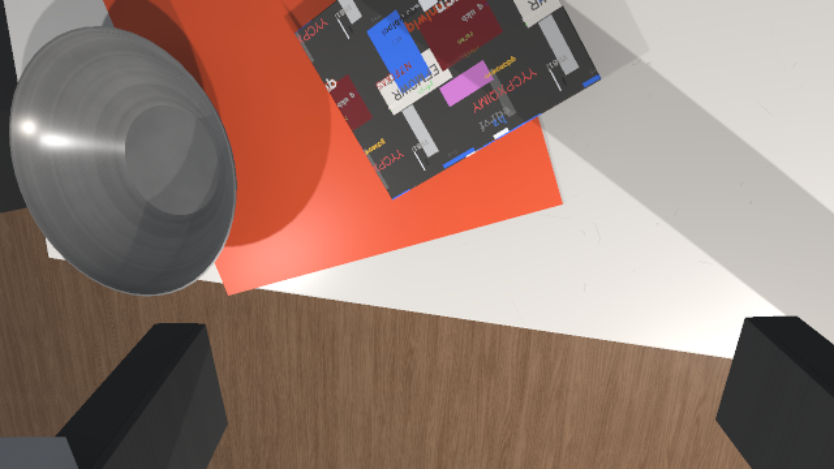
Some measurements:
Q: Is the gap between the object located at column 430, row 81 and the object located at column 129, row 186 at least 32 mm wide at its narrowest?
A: Yes.
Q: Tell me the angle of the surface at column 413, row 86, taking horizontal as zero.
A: About 0°.
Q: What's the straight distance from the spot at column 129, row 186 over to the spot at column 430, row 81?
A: About 243 mm.
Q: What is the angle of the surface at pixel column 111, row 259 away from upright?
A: About 40°.
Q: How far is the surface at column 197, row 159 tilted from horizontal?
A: About 0°.
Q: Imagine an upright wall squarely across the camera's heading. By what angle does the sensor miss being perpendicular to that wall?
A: About 21°.
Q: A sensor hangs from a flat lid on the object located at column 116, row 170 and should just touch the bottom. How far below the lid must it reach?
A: About 47 mm.
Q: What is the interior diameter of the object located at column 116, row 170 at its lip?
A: About 167 mm.
